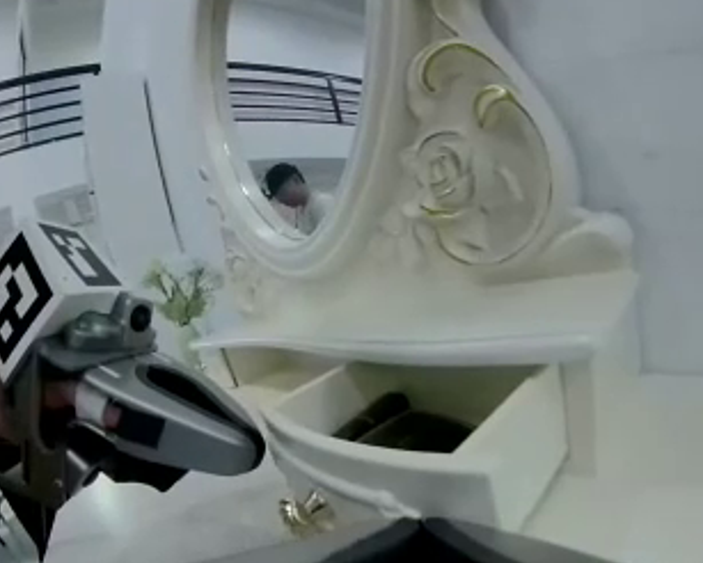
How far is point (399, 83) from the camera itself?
11.49 inches

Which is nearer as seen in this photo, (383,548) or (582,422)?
(383,548)

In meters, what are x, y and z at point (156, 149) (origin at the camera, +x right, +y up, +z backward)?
(-0.775, 0.532, -1.329)

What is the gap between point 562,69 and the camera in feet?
0.729

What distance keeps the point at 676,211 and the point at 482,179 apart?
0.144 meters

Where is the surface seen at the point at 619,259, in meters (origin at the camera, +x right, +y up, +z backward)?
(0.178, 0.022, -0.192)

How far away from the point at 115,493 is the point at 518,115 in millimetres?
512

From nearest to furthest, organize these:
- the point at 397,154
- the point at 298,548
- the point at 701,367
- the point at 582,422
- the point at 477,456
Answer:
the point at 298,548 → the point at 477,456 → the point at 582,422 → the point at 701,367 → the point at 397,154

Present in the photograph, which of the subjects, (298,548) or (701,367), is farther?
(701,367)

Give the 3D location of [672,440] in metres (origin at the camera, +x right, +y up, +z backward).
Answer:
(0.182, -0.086, -0.130)

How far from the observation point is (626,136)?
19.7 centimetres

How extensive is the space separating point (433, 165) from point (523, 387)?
0.673ft

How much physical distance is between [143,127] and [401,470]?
163.0 centimetres

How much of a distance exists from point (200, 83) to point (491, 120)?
2.126ft

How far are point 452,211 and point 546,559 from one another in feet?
0.831

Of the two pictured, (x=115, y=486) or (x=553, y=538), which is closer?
(x=553, y=538)

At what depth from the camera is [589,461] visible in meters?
0.132

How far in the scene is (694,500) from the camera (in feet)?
0.289

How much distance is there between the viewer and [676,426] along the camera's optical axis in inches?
5.42

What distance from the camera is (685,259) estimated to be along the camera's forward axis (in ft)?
0.570

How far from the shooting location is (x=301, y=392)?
0.217m

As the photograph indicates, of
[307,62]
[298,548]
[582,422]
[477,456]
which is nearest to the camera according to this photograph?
[298,548]

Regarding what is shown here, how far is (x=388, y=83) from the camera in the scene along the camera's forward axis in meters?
0.298
